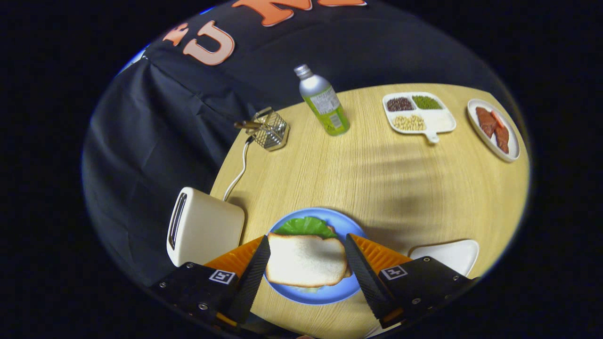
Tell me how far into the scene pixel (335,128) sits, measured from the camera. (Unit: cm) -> 32.8cm.
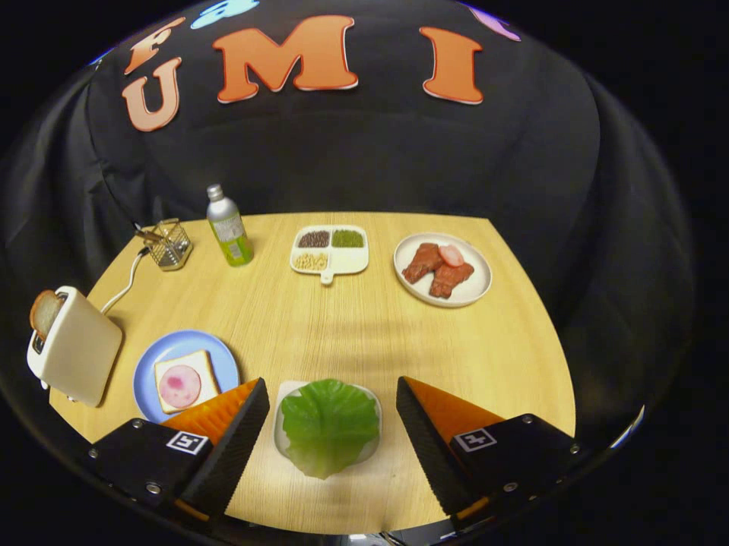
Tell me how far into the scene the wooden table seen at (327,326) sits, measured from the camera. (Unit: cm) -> 39.6cm.
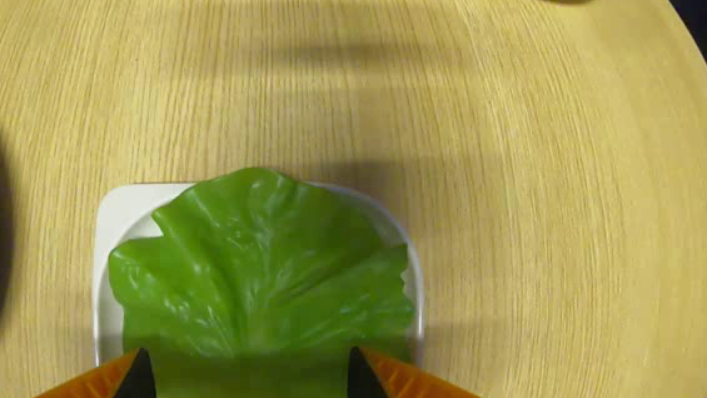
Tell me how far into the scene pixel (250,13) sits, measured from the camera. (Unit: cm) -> 20.7cm.
